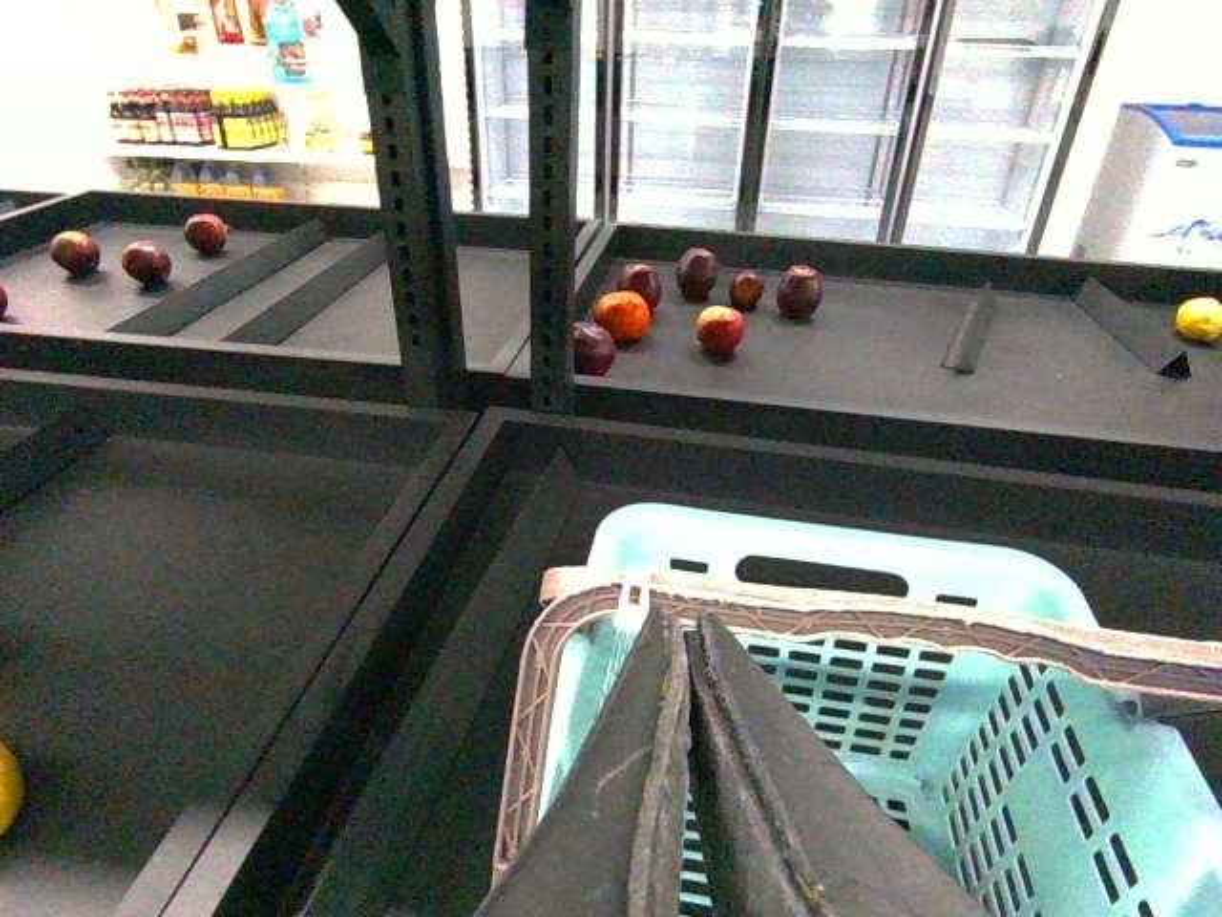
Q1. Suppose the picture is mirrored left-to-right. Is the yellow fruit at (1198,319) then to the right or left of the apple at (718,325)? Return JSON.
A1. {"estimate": "left"}

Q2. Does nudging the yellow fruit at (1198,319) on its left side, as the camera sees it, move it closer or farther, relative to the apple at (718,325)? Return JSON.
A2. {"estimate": "farther"}

